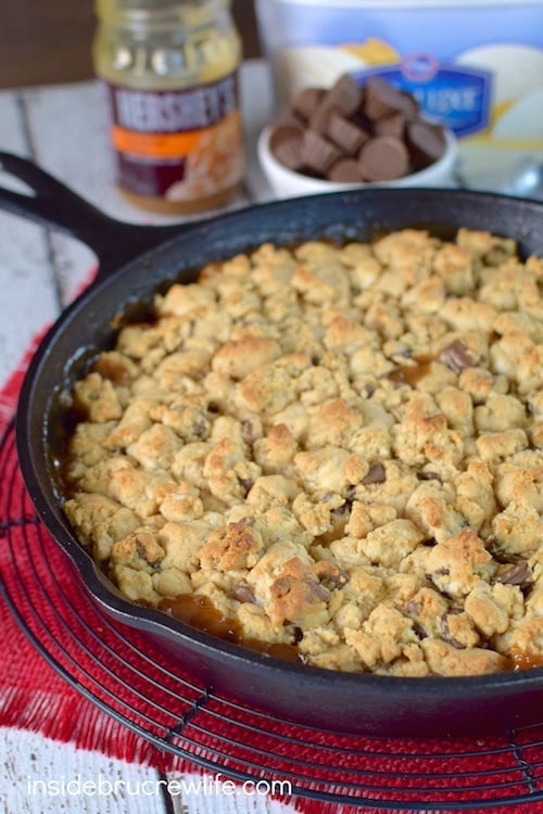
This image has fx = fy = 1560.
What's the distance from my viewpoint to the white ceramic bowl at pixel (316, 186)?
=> 29.8in
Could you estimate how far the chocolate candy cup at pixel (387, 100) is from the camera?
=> 29.6in
